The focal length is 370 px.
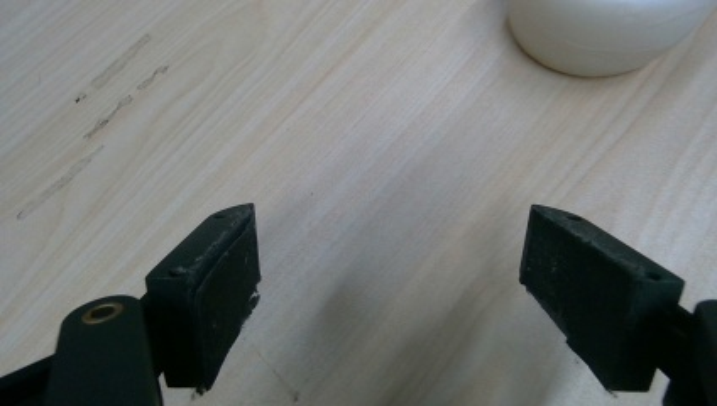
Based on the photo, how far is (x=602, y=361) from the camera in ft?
0.230

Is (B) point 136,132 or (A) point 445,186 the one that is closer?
(A) point 445,186

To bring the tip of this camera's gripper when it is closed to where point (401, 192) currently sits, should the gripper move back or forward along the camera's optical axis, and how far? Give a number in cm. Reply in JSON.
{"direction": "forward", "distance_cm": 2.6}

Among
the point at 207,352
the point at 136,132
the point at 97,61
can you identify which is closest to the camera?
the point at 207,352

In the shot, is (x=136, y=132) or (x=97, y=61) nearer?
(x=136, y=132)

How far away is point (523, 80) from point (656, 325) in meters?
0.110

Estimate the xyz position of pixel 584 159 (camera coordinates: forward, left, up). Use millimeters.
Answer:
(131, -82, 15)

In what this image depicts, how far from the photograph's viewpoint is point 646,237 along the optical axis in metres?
0.119

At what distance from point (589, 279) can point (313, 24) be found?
16.0cm

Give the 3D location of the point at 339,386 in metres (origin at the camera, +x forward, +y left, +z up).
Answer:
(0.120, 0.006, -0.061)

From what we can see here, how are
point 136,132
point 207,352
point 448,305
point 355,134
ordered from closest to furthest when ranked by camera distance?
point 207,352
point 448,305
point 355,134
point 136,132

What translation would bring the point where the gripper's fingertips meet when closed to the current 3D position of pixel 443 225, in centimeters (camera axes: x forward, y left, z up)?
(1.9, -2.1, -0.2)

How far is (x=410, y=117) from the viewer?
149mm

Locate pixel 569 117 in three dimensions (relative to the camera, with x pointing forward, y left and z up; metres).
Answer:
(0.138, -0.080, 0.032)

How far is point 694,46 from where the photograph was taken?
0.458 feet

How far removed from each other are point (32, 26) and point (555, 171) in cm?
28.8

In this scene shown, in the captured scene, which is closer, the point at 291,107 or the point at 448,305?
the point at 448,305

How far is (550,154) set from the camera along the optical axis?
134 mm

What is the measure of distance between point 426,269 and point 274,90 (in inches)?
4.09

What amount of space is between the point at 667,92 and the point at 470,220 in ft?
0.290

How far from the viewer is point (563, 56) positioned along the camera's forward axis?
0.135 metres

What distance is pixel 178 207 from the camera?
0.154 meters

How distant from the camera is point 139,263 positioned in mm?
148

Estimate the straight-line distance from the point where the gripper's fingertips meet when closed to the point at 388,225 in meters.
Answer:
0.023

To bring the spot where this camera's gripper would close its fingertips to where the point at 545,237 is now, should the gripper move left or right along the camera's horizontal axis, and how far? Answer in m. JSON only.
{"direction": "right", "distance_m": 0.034}

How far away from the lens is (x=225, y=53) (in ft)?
0.587

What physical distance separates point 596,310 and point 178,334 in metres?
0.080
